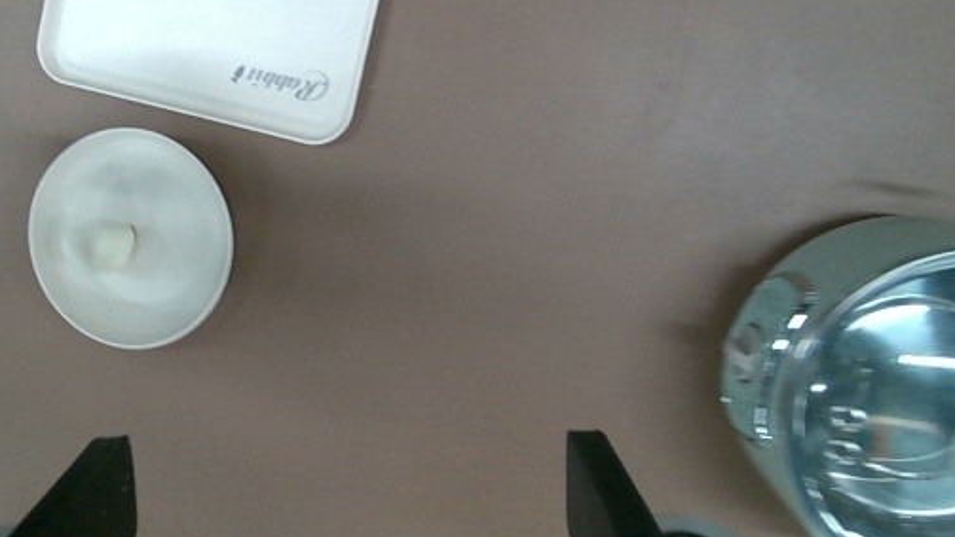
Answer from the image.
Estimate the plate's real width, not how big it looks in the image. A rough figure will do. 8 inches.
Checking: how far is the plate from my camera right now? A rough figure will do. 26 inches.
